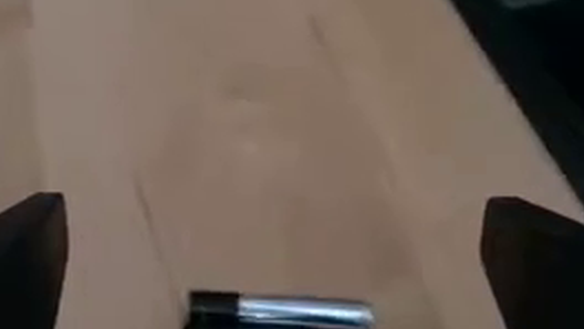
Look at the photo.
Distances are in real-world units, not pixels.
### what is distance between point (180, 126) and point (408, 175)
6.8 centimetres

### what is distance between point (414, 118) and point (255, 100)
5.0 centimetres

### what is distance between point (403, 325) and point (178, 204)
6.5 centimetres

